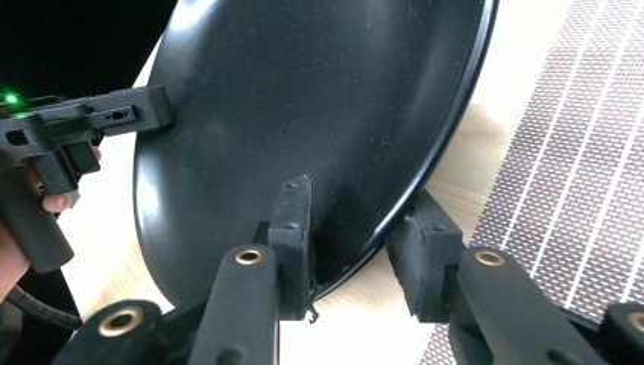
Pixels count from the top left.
Query: Which one is closer up, the spot at pixel (391, 70) or the spot at pixel (357, 81)?
Result: spot at pixel (391, 70)
Query: What's the length of the vector from the spot at pixel (79, 207) to the spot at pixel (164, 146), in cm?
Result: 30
Query: Estimate depth: the spot at pixel (400, 101). [cm]
Result: 10
Query: The spot at pixel (310, 92) further away than the spot at pixel (202, 47)? Answer yes or no.
Result: no
Query: Which of the spot at pixel (164, 146) and the spot at pixel (79, 207) is at the front, depth-wise?
Result: spot at pixel (164, 146)
